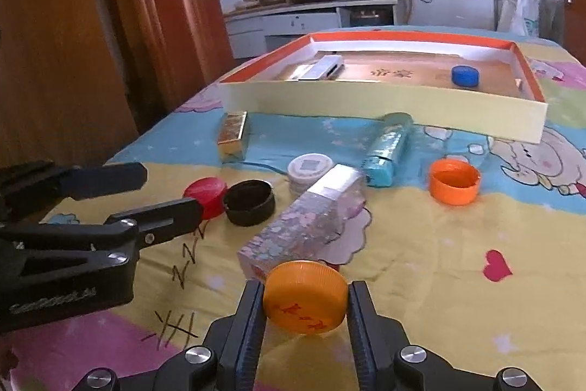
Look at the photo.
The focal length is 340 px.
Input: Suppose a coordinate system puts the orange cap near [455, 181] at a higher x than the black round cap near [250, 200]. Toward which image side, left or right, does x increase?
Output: Right
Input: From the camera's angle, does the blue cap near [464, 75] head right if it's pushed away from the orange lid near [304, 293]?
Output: Yes
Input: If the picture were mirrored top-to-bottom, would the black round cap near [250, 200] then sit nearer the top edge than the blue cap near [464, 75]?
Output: Yes
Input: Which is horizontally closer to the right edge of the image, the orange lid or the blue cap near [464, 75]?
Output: The blue cap
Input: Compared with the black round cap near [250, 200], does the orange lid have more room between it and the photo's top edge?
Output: Yes
